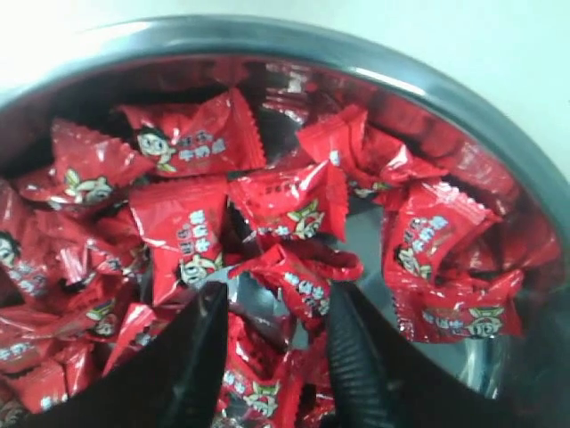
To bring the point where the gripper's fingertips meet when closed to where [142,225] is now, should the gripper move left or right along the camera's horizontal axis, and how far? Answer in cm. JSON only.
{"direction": "left", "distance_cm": 4.2}

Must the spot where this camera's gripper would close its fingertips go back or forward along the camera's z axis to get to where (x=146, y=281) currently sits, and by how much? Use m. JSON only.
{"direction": "forward", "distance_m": 0.022}

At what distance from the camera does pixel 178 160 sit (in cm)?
12.7

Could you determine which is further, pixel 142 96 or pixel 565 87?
pixel 565 87

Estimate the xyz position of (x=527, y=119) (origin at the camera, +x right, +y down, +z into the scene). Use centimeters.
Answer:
(8.1, -2.5, 14.7)

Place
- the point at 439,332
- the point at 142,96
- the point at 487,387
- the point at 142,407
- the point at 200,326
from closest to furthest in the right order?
the point at 142,407 < the point at 200,326 < the point at 142,96 < the point at 439,332 < the point at 487,387

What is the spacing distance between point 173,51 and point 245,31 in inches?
0.68

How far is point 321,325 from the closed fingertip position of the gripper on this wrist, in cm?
2.7

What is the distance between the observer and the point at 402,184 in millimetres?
133

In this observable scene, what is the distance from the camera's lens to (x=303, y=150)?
13.0 centimetres

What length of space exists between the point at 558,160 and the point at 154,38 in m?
0.136

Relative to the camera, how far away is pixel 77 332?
13.2 cm

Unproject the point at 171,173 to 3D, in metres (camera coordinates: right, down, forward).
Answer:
(-0.033, -0.007, 0.130)

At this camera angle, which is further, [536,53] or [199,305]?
[536,53]

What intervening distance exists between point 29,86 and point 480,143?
0.356 ft

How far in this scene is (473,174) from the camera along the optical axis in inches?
4.92

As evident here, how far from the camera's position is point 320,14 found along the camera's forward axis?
136 mm

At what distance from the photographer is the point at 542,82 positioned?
14.4 cm

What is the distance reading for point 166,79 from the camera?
117 millimetres

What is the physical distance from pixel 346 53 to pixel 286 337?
0.324ft

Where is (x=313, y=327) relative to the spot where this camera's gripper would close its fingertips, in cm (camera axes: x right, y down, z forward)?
(1.0, 1.1, 2.2)

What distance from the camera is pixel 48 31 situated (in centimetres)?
13.3

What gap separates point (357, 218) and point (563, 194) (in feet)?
0.199

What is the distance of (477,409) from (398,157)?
0.245ft

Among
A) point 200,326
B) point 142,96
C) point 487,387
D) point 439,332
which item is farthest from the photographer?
point 487,387

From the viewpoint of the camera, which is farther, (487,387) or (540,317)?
(487,387)

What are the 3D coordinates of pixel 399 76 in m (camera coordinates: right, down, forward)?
(0.027, -0.028, 0.104)
